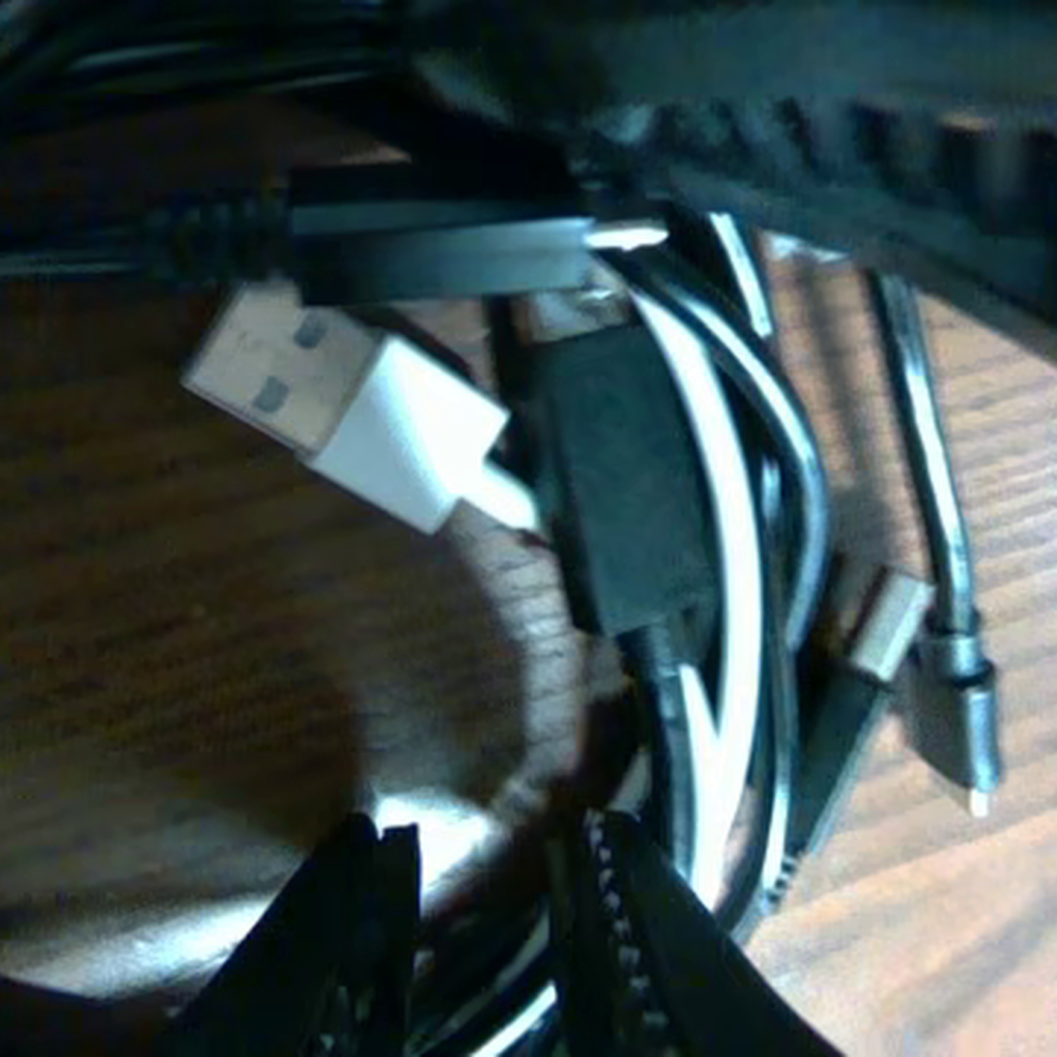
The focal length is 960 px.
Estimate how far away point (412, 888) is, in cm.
9.5
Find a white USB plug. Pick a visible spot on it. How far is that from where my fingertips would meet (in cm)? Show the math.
Where the fingertips would meet: pixel (478, 867), depth ≈ 9.5 cm
White USB plug: pixel (327, 383), depth ≈ 8.3 cm
Forward = object depth - fingertip depth = 8.3 - 9.5 = -1.2 cm
Right of the fingertips ≈ -1.3 cm
Down from the fingertips ≈ -4.6 cm
Total distance = sqrt(forward^2 + right^2 + down^2) = sqrt((-1.2)^2 + (-1.3)^2 + (-4.6)^2) = 4.9 cm
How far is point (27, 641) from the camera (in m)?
0.082
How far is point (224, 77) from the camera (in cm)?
7.4
